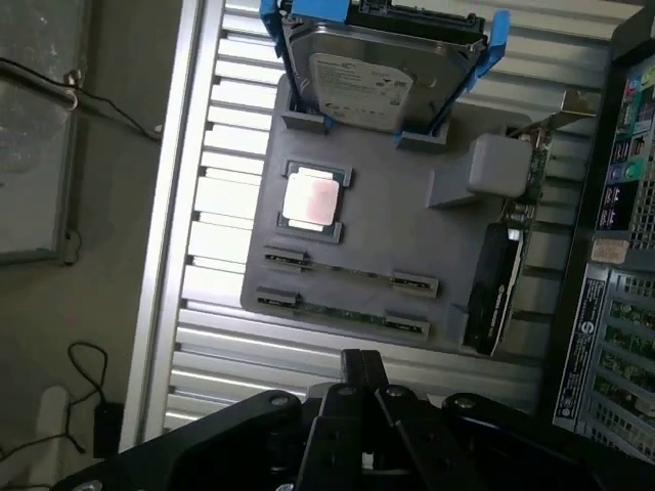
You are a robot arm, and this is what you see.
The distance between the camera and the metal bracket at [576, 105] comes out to 22 centimetres.
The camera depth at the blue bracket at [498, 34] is 18 centimetres.
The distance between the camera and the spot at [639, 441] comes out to 27 centimetres.
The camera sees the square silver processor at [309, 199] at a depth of 33 centimetres.
